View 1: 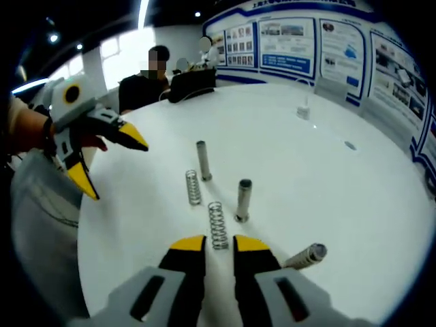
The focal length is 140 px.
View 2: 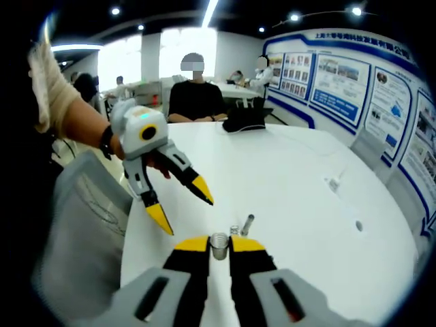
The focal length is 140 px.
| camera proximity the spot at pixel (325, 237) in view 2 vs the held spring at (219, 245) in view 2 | held spring at (219, 245) in view 2 |
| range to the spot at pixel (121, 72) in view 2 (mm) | 2906 |
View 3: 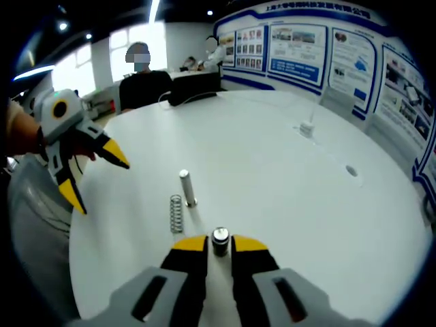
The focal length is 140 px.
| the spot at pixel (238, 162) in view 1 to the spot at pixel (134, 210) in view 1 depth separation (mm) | 63 |
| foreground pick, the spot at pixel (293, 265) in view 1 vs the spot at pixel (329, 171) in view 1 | spot at pixel (293, 265) in view 1 |
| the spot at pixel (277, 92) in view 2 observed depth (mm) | 3285 |
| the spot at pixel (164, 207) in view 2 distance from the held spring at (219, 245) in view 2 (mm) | 212 |
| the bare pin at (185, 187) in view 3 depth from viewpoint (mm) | 161 |
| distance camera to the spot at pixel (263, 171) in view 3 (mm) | 239 |
